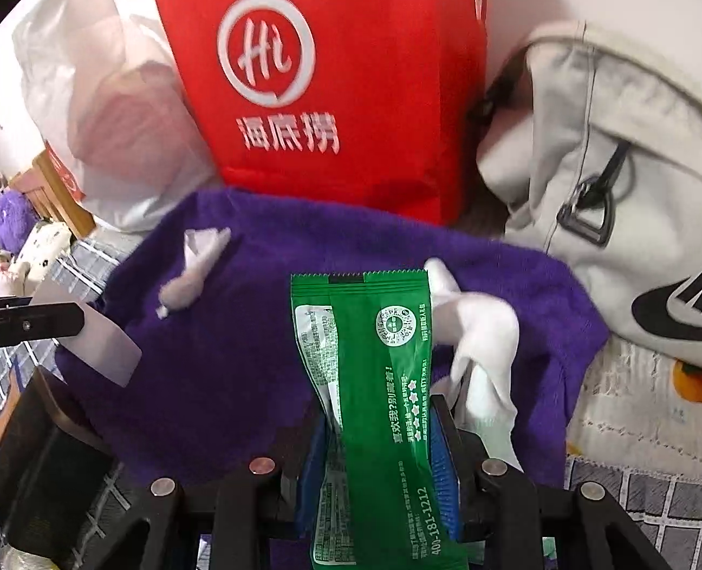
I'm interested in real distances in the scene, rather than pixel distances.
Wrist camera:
The spot at (359,328) and the spot at (202,327) are 15.4 centimeters apart.
In this image, the depth of the spot at (260,78) is roughly 19.2 centimeters.
As for the spot at (437,177) and the spot at (359,328), the farther away is the spot at (437,177).
Between the spot at (566,478) and the spot at (206,495), the more distant from the lens is the spot at (566,478).
Looking at the spot at (506,267) and the spot at (202,327), the one further back is the spot at (202,327).
